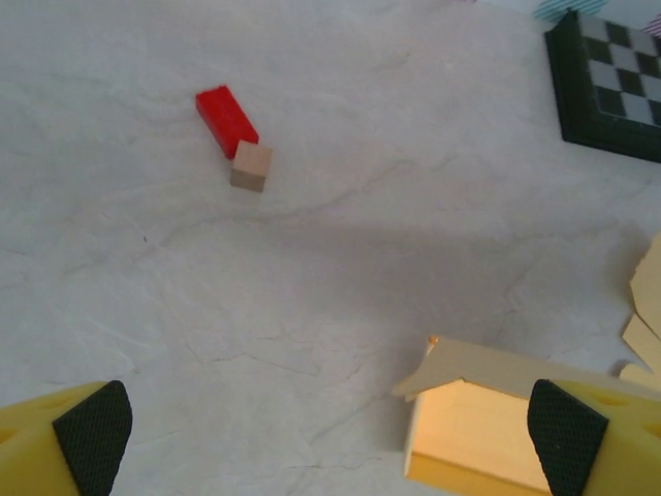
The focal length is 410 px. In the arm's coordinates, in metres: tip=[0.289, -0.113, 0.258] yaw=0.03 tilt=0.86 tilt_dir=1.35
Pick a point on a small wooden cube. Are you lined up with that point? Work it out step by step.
Small wooden cube: at (251, 165)
Spot straight below the gripper: (239, 407)
Error right in the image ~ -0.005 m, after correcting for the viewing angle (in raw pixels, the point is right of the landing spot)
Error up in the image ~ 0.192 m
Image right, in the arm's axes = (cos(yaw), sin(yaw)) = (cos(0.03), sin(0.03)) = (1.000, 0.030)
Image up, in the arm's axes = (-sin(yaw), cos(yaw)) = (-0.030, 1.000)
Move = error right * image right + error up * image up = -0.005 * (1.000, 0.030) + 0.192 * (-0.030, 1.000) = (-0.011, 0.192) m
Goal = tip + move = (0.289, -0.113) + (-0.011, 0.192) = (0.278, 0.079) m
Distance to move = sqrt((-0.011)**2 + 0.192**2) = 0.192 m
Lined up (within 0.02 m)? 0.192 >= 0.02, so no
